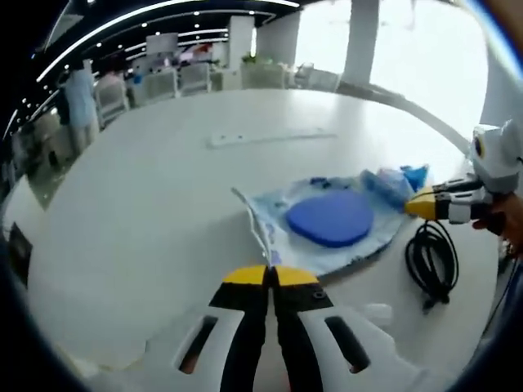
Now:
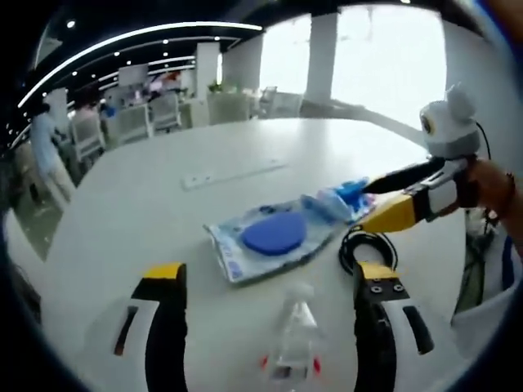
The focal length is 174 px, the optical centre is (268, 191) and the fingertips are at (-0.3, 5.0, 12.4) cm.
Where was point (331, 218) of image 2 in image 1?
[398, 204]
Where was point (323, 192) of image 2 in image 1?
[385, 172]
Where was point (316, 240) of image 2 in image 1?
[387, 230]
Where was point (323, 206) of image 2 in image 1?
[388, 188]
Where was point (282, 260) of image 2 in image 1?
[346, 254]
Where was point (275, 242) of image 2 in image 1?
[336, 228]
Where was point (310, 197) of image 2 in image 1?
[374, 175]
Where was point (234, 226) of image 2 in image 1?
[276, 200]
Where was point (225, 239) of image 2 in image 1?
[265, 217]
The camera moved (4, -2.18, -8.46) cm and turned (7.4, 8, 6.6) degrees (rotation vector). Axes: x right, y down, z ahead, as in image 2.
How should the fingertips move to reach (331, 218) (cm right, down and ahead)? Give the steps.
In image 1: (398, 204)
Lens distortion: too large to triangulate
Estimated depth: about 28.6 cm
Right of the camera: about 11.0 cm
Down from the camera: about 4.6 cm
From the fingertips = (right, down, depth) - fingertips = (11.0, 4.6, 28.6) - (-0.3, 5.0, 12.4) = (11.3, -0.4, 16.2) cm
Would closing now pinch that exact spot? no
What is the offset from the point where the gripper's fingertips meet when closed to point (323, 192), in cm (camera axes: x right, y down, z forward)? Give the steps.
In image 1: (385, 172)
Lens distortion: too large to triangulate
Estimated depth: about 34.7 cm
Right of the camera: about 11.4 cm
Down from the camera: about 0.1 cm
From the fingertips = (right, down, depth) - fingertips = (11.4, 0.1, 34.7) - (-0.3, 5.0, 12.4) = (11.7, -4.9, 22.3) cm
Would closing now pinch that exact spot? no
